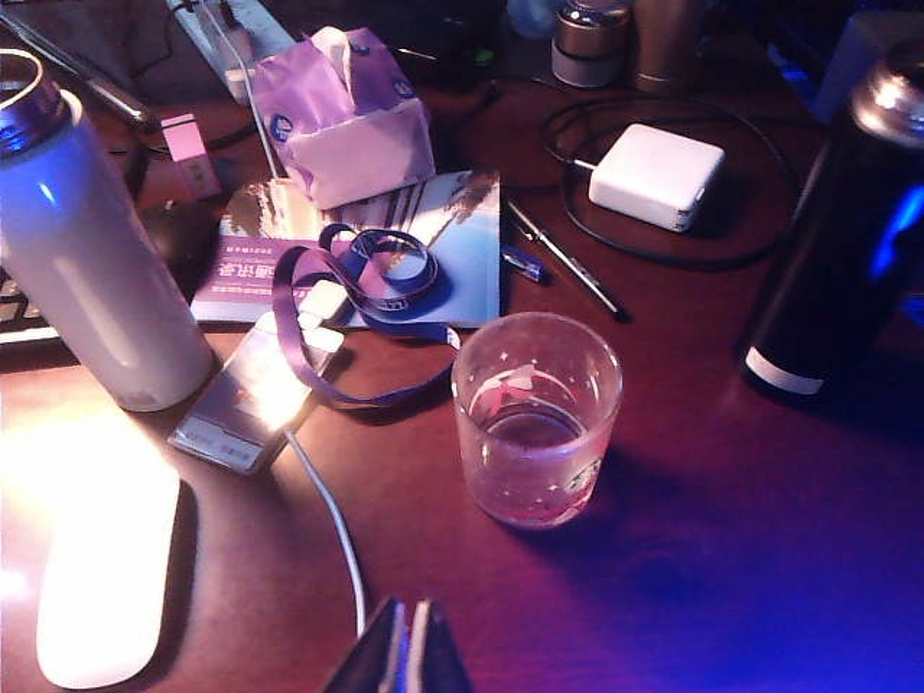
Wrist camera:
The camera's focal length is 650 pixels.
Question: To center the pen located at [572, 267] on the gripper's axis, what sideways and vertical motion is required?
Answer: To line the gripper up with the pen located at [572, 267] in its own frame, it should move 0.074 metres to the right and 0.092 metres down.

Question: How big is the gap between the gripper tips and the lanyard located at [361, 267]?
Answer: 0.376 metres, roughly.

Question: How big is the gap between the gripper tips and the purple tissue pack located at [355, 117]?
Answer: 0.409 metres, roughly.

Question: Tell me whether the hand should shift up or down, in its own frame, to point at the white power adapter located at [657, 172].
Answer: Move the gripper down.

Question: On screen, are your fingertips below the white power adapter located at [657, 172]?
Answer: Yes.

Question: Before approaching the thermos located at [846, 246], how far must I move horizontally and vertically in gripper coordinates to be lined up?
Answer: To center the thermos located at [846, 246] on the tool axis, the gripper moves 0.177 metres to the right and 0.026 metres down.

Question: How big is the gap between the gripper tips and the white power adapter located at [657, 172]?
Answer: 0.448 metres, roughly.

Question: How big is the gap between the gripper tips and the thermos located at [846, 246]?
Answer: 0.285 metres, roughly.

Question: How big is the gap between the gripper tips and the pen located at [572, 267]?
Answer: 0.380 metres, roughly.

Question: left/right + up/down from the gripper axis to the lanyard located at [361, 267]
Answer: It's 0.072 metres to the left and 0.091 metres down.

